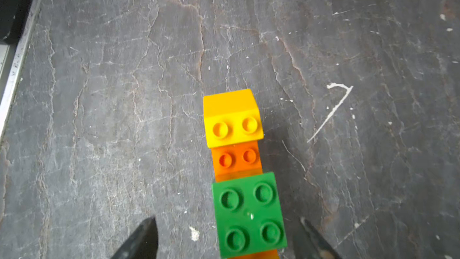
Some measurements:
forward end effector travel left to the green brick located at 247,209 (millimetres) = 10
